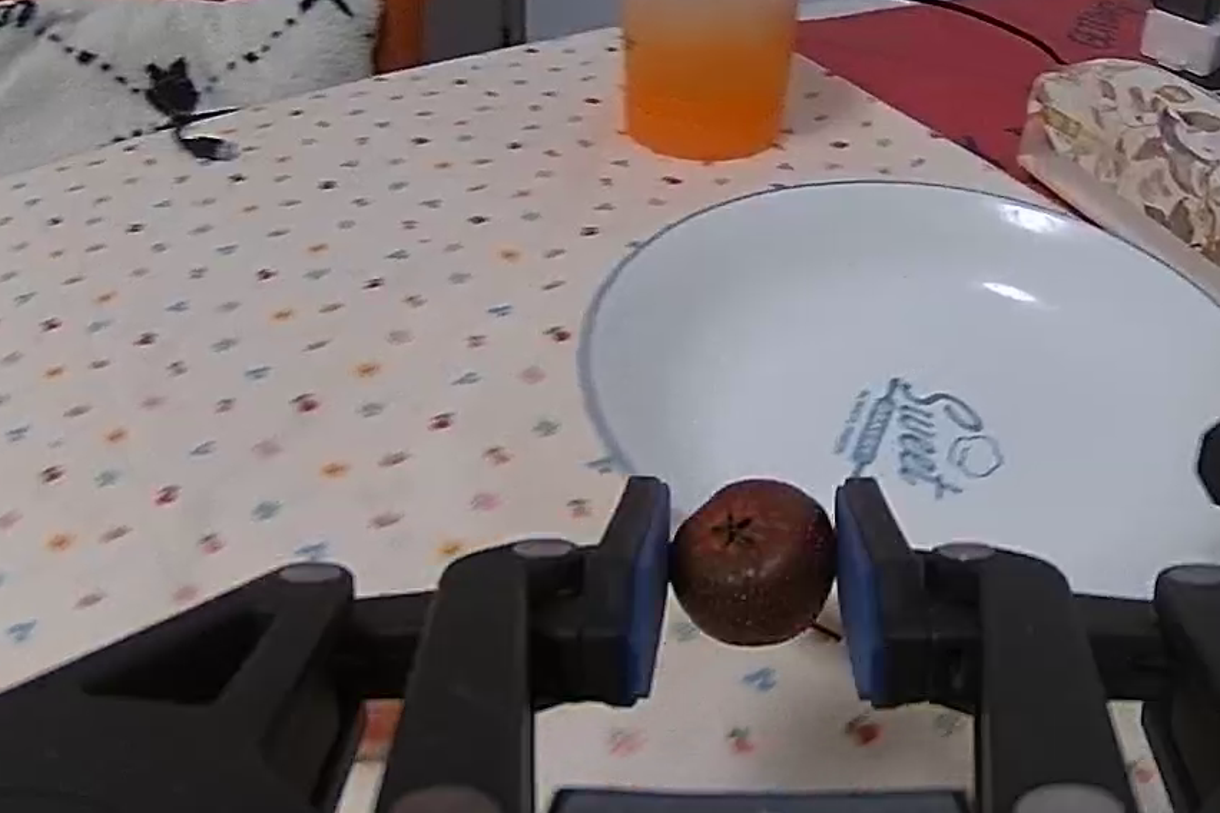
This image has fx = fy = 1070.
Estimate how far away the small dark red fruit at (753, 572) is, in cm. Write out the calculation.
Real size ~ 2.2 cm
Edges: (753, 480), (753, 644)
Apparent size = 644 - 480 = 164 px
Depth = focal length * real size / apparent size = 1070 * 2.2 / 164 = 14.4 cm
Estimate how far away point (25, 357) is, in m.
0.313
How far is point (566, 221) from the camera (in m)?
0.420
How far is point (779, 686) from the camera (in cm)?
24.0
